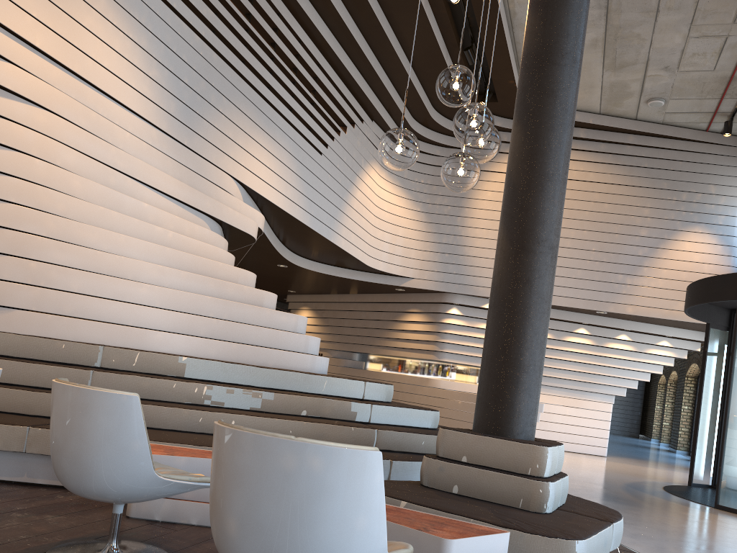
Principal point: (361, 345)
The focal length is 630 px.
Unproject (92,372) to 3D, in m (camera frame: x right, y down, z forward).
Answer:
(-1.90, 0.19, 4.49)

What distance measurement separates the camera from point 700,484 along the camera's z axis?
9.46 m

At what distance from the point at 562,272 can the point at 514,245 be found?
8.27m

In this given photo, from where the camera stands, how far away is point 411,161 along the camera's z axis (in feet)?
8.31

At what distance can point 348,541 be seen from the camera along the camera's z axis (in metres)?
1.78

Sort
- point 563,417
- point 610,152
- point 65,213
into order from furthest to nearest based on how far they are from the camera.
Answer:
point 563,417 > point 610,152 > point 65,213

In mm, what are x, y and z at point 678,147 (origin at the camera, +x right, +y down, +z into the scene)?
(5700, -3555, 11402)

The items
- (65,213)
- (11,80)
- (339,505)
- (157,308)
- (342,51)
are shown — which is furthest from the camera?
(342,51)

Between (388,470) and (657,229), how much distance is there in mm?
9010

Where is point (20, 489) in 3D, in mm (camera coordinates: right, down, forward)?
(-2029, 862, 3779)

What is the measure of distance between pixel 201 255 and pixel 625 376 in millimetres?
9728

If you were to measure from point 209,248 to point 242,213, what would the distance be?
1281mm

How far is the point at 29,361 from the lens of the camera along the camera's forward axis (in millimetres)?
4405

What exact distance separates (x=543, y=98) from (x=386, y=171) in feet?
25.7

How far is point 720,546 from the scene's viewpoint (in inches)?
200

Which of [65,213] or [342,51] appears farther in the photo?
[342,51]

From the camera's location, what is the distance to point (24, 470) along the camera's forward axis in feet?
12.8

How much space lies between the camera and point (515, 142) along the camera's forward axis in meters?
3.91

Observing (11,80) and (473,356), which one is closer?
(11,80)

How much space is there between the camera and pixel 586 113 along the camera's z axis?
1127 centimetres

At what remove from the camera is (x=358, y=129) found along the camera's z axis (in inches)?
399

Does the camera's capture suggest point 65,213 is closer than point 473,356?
Yes

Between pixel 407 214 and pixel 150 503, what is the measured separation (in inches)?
361
